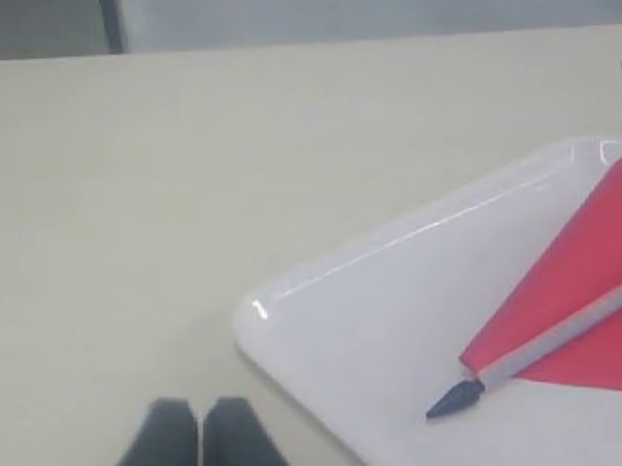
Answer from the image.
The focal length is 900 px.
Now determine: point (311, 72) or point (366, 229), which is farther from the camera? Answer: point (311, 72)
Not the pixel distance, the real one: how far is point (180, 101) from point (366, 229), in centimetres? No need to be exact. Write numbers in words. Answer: nineteen centimetres
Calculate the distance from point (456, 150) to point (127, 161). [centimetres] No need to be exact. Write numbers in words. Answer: twenty centimetres
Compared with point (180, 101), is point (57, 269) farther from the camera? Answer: nope
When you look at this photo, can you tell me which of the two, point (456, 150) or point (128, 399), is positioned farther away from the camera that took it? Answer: point (456, 150)
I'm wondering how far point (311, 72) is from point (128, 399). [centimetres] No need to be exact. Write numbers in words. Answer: thirty-three centimetres
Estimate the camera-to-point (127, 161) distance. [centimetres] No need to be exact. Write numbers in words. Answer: fifty-four centimetres
